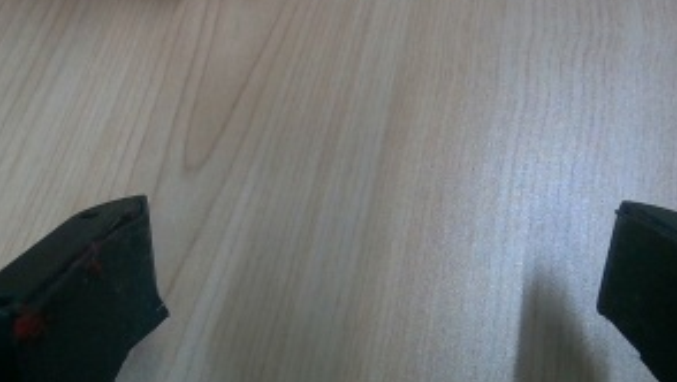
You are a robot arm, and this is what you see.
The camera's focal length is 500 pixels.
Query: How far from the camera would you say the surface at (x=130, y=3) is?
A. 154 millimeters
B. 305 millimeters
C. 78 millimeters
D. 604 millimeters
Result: A.
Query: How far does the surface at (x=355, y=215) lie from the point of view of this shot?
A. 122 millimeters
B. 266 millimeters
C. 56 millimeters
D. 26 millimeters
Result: A.
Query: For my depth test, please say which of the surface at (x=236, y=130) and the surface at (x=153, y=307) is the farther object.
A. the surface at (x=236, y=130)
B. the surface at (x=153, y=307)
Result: A.
